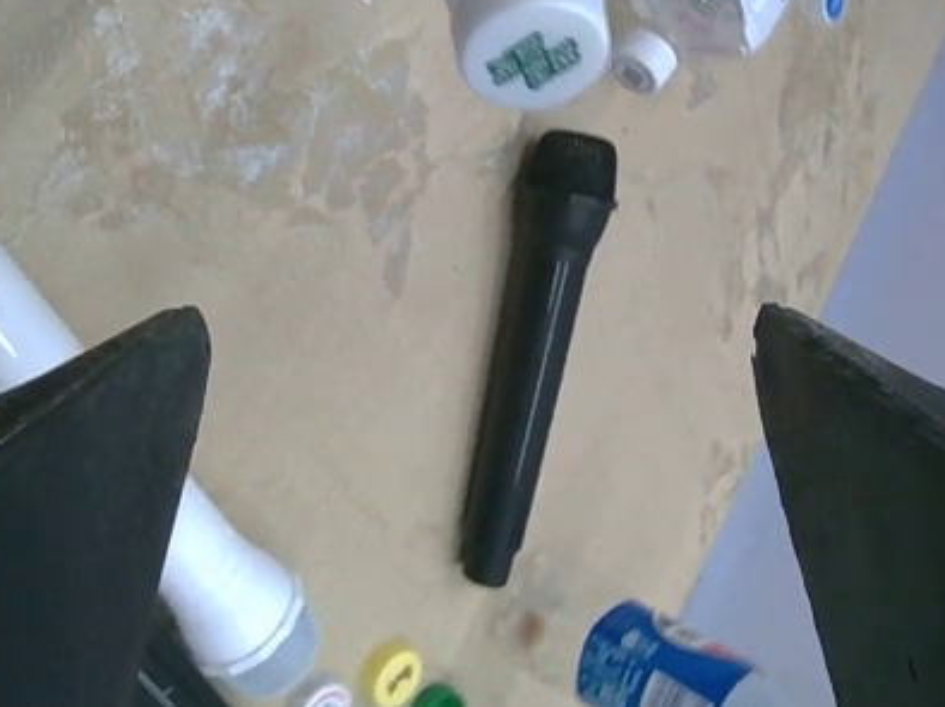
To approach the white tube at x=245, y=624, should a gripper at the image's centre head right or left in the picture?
left

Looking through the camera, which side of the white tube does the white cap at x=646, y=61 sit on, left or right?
right

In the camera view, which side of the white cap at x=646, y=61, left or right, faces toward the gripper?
left

